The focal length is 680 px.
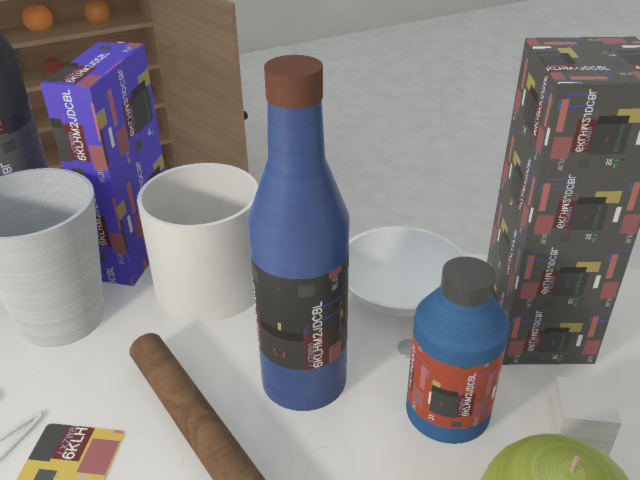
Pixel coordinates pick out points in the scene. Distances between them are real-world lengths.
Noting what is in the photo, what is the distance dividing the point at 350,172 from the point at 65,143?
193.0 centimetres

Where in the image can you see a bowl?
[397,267]

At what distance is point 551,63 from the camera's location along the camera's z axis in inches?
15.12

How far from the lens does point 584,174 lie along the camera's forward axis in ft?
1.295

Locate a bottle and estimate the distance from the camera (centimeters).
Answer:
[299,246], 37.5 centimeters

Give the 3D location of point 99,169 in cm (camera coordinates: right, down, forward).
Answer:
(-16.3, -5.2, 49.9)

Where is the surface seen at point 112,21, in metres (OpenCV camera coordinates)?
(-0.634, -0.667, 2.069)

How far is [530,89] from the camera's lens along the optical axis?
410 mm

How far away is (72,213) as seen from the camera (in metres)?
0.517

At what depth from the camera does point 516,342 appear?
47.5 centimetres

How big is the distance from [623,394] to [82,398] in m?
0.373

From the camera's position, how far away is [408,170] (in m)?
2.400

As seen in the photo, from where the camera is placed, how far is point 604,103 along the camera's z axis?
368mm

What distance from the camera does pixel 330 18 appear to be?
3.449 meters

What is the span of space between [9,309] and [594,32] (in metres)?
3.636

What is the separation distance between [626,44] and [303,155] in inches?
8.34

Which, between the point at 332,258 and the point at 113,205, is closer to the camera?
the point at 332,258

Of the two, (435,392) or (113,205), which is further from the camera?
(113,205)

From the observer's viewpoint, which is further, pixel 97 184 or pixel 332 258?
pixel 97 184
